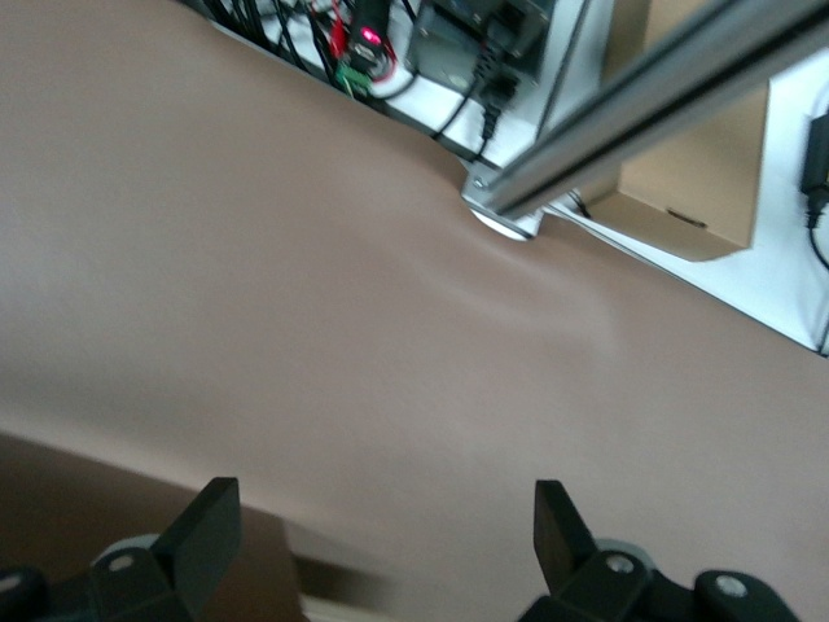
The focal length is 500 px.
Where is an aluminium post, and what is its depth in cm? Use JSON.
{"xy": [622, 117], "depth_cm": 25.8}
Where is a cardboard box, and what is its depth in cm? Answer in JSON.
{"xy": [687, 169], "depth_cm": 47.5}
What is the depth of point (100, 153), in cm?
37.7
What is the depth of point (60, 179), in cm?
36.6
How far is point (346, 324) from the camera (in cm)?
42.1
